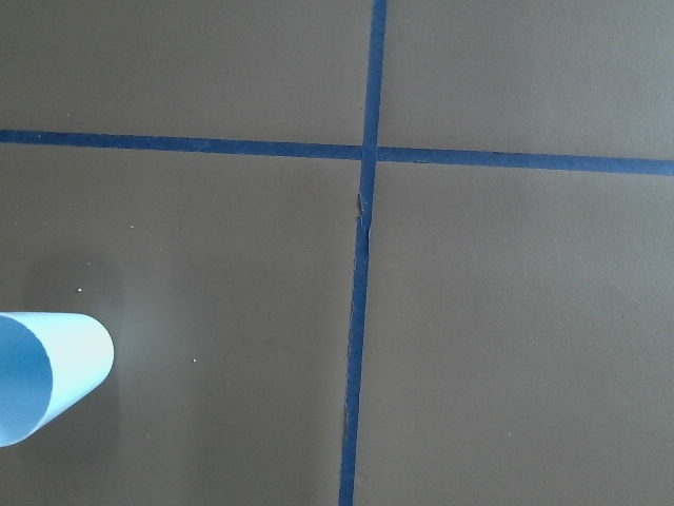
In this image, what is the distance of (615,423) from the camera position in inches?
13.04

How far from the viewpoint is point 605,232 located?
13.07 inches

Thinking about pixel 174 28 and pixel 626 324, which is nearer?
pixel 626 324

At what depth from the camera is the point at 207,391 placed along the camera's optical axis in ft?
1.153

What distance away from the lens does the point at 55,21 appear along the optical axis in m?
0.361

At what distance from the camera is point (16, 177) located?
0.363m

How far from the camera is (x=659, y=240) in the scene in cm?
33.0

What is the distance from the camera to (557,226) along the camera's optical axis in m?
0.334

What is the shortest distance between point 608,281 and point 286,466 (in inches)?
10.15

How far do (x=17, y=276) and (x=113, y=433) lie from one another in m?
0.137

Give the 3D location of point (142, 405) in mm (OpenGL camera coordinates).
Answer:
(-143, -112, -355)

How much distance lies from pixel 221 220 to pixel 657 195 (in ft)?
0.991

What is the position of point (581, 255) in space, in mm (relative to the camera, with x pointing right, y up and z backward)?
(167, -3, -333)

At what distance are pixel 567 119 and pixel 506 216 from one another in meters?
0.078

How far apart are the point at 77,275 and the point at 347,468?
9.49 inches

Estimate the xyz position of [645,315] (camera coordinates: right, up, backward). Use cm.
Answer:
(20.8, -4.4, -33.0)

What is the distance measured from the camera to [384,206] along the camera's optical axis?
0.343 m

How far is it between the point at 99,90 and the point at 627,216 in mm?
386

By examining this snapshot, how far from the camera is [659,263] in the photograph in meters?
0.329

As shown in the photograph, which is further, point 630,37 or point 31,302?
point 31,302
